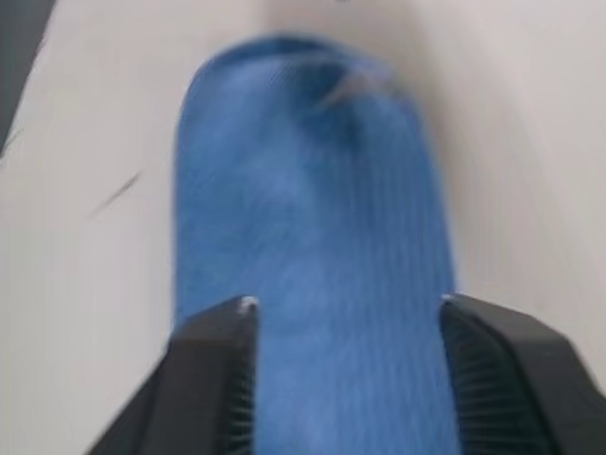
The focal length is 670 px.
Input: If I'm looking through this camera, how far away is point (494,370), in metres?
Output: 0.077 metres
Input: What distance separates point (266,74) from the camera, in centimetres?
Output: 22.4 centimetres
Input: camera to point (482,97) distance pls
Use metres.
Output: 0.237 metres
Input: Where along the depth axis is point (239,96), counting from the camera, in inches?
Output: 8.6 inches
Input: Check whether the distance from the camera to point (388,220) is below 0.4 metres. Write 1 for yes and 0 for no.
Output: 1
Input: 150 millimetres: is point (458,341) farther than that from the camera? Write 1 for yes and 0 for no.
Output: 0
